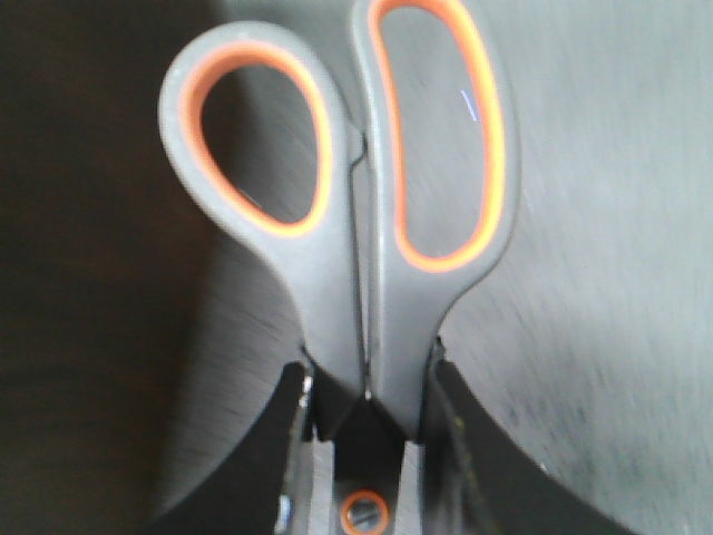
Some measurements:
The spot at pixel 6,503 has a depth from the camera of 163 mm.
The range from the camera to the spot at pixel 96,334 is 203 mm.
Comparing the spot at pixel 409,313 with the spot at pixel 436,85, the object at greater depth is the spot at pixel 436,85.
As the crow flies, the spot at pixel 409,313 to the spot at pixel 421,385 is 15 mm.
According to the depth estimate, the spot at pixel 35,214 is 160 mm from the camera.
